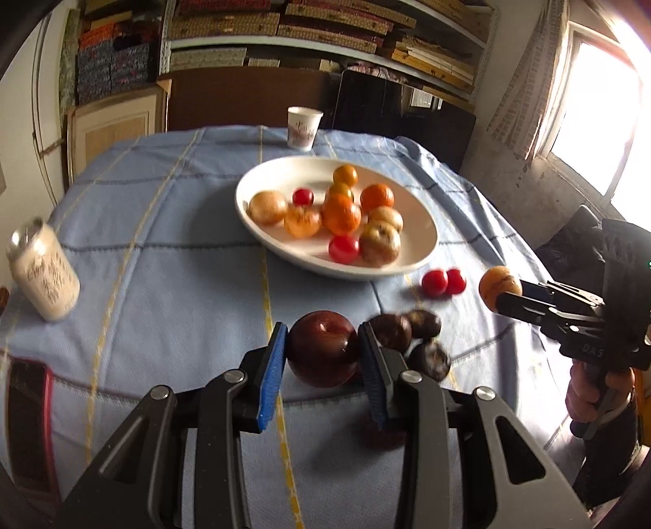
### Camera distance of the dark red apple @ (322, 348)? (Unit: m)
Estimated at 0.108 m.

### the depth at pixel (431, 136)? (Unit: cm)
Looks like 127.1 cm.

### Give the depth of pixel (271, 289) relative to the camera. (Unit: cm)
Roughly 22.7 cm from the viewpoint.

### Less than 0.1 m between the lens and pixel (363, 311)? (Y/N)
N

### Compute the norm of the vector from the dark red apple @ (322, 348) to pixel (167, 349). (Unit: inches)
roughly 5.5 in

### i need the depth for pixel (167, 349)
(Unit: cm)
Looks like 16.4 cm.

